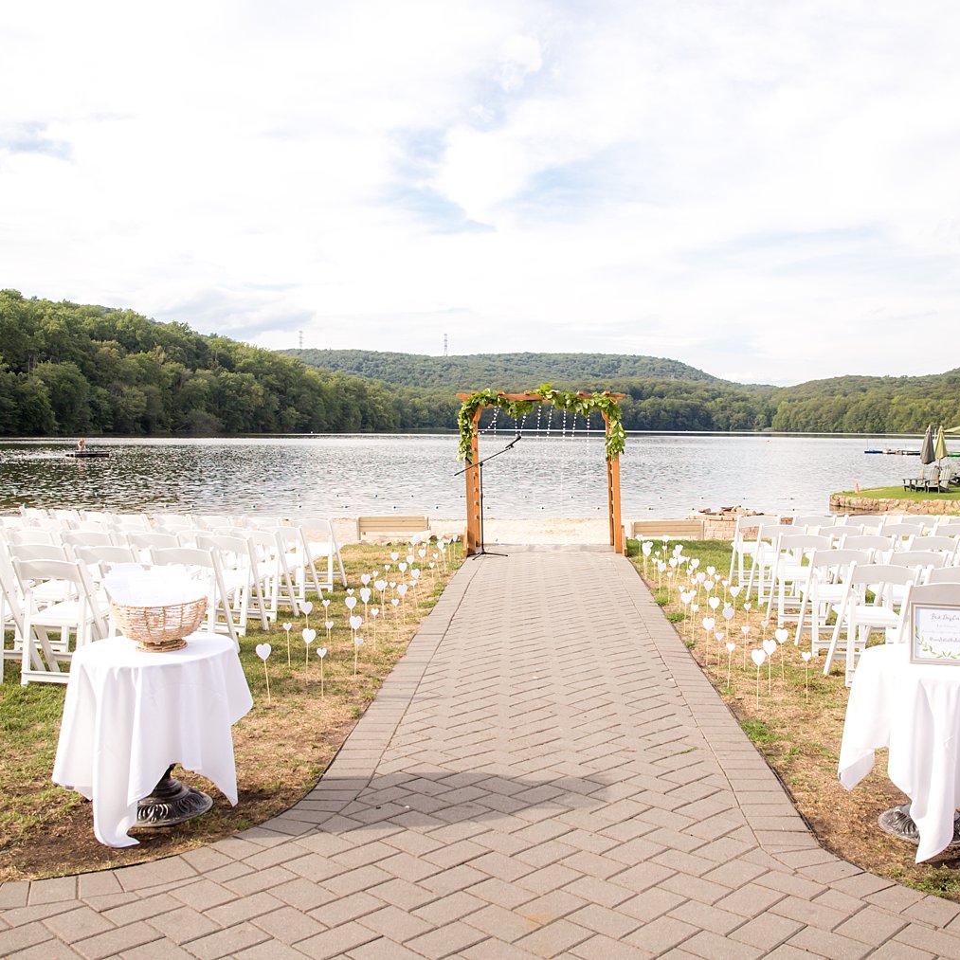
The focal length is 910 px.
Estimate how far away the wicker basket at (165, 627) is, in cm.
363.7
